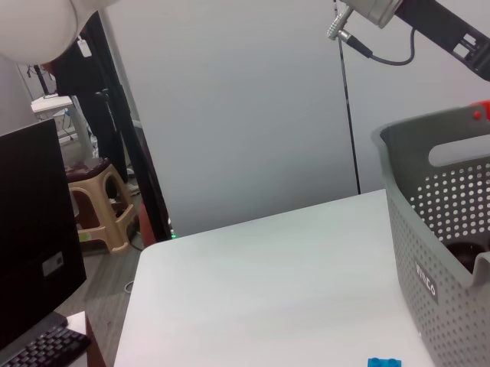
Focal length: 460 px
the wooden stool @ <101, 223> measured length:
0.55 meters
width of the wooden stool @ <101, 223> in scene:
0.31 meters
camera depth of the dark monitor @ <41, 261>:
0.88 meters
real distance the dark monitor @ <41, 261> to the wooden stool @ <101, 223>:
1.82 meters
distance camera to the wooden stool @ <101, 223>:
2.64 meters
